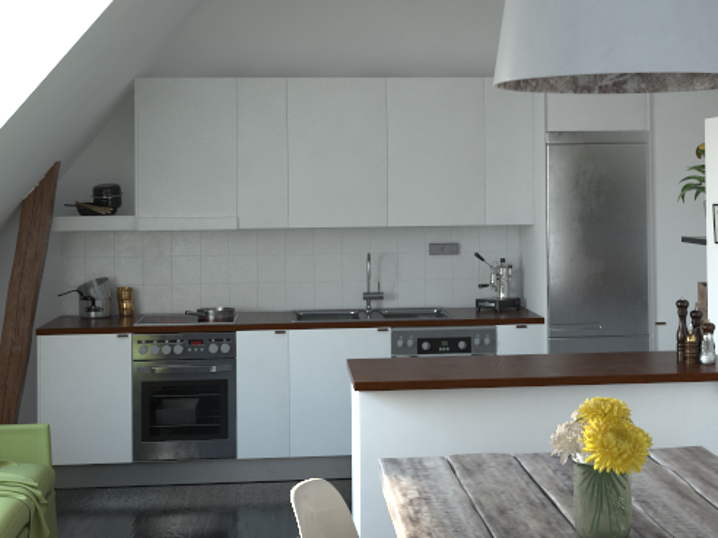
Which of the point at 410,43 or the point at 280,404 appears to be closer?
the point at 280,404

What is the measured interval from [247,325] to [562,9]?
4.81 metres

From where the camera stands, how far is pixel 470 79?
7808 millimetres

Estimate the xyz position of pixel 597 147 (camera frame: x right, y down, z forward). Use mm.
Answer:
(1410, -714, 7560)

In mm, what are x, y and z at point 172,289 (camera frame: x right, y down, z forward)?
(-1164, 121, 8253)

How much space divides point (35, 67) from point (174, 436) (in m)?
2.64

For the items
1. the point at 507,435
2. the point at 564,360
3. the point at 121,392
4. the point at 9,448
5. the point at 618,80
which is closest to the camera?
the point at 618,80

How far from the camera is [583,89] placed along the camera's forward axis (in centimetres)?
355

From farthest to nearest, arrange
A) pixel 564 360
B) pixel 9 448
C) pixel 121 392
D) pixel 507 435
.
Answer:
pixel 121 392, pixel 9 448, pixel 564 360, pixel 507 435

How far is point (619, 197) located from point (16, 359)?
362cm

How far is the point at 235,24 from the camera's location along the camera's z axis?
26.8 ft

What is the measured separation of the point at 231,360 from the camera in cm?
756

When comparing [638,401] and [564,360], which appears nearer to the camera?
[638,401]

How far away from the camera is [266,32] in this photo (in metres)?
8.19

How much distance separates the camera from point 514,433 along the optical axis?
210 inches

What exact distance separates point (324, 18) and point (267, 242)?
1478 mm

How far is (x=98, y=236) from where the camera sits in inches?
323

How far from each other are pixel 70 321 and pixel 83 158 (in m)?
1.05

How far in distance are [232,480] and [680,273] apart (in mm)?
2893

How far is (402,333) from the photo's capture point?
759 centimetres

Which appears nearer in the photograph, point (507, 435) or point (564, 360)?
point (507, 435)

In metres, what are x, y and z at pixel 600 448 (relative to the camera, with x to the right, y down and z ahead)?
(0.60, 0.44, 3.21)

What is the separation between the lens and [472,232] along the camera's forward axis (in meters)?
8.33
